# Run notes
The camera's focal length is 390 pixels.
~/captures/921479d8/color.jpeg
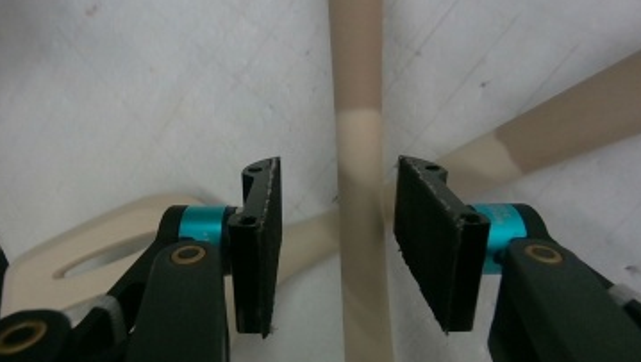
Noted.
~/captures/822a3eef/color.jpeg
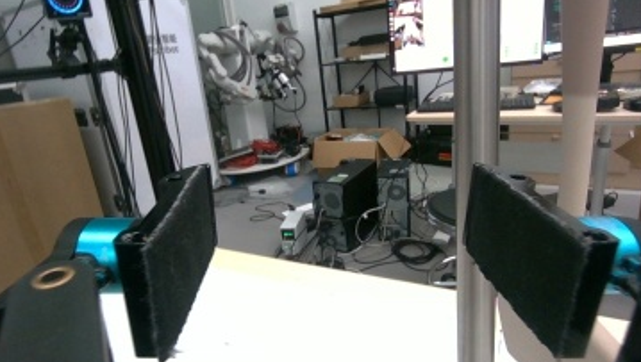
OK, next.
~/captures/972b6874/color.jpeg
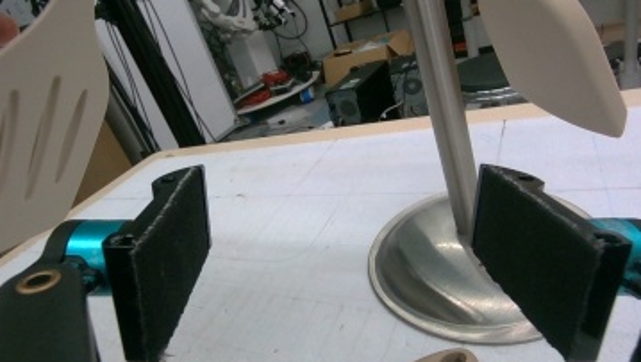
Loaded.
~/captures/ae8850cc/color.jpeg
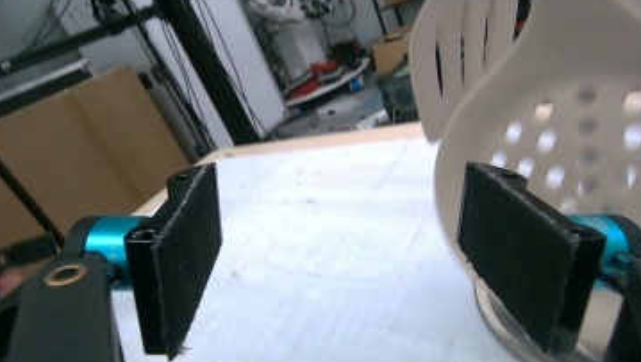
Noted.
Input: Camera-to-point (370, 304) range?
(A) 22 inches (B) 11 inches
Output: B
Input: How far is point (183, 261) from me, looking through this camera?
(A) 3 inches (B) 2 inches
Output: A
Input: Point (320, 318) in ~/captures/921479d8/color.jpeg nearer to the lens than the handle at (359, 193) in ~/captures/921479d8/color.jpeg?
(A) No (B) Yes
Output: A
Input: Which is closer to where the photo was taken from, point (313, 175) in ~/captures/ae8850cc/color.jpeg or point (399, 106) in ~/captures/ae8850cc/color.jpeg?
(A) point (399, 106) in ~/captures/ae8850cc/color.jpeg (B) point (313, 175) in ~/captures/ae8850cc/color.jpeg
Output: B
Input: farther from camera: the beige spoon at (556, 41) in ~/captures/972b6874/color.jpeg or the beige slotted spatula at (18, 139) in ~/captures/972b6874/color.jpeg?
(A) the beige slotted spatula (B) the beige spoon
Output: B
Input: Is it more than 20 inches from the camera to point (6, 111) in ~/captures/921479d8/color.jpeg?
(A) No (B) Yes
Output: A
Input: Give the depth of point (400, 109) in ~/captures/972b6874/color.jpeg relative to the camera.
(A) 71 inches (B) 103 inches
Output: A
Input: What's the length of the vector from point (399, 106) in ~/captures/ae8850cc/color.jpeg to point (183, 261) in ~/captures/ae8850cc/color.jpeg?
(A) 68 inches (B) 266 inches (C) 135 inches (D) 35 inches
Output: A
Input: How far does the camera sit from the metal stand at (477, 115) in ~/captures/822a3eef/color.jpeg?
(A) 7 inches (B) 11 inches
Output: A
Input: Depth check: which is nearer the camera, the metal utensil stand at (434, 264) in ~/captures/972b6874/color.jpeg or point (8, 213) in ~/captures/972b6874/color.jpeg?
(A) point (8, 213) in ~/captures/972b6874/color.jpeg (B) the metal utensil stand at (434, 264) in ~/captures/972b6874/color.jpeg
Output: A
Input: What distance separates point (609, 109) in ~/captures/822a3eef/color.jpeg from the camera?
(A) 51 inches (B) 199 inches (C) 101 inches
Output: A
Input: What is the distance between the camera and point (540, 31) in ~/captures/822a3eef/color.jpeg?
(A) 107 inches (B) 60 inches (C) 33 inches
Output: B
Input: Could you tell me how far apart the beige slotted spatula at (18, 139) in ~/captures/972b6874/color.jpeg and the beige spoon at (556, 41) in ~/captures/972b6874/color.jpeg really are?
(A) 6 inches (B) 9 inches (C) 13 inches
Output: B
